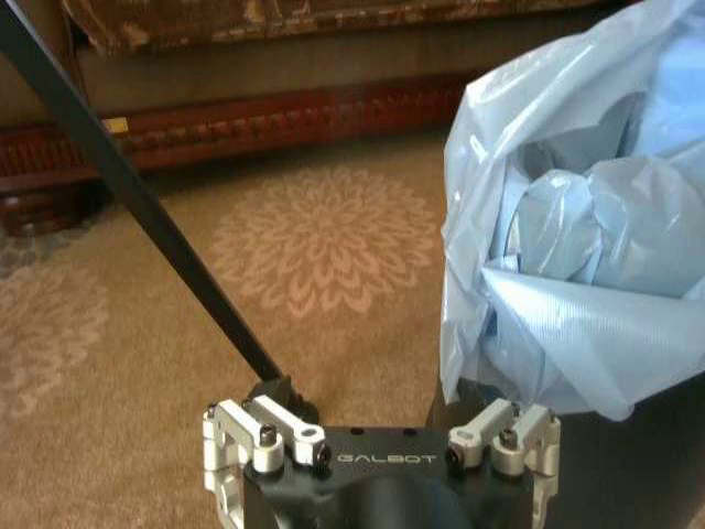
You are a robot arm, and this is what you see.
In the depth comparison of the spot at pixel (351, 321) and the spot at pixel (325, 147), the closer one is the spot at pixel (351, 321).
The distance from the camera to the spot at pixel (474, 43) is 87.4 centimetres.
The range from the camera to the spot at pixel (32, 447) is 40.8 centimetres.
The spot at pixel (173, 317) lies at roughly 55.1 centimetres from the camera.
From the camera's viewpoint, the farther of the spot at pixel (301, 194) and the spot at pixel (174, 302) is the spot at pixel (301, 194).
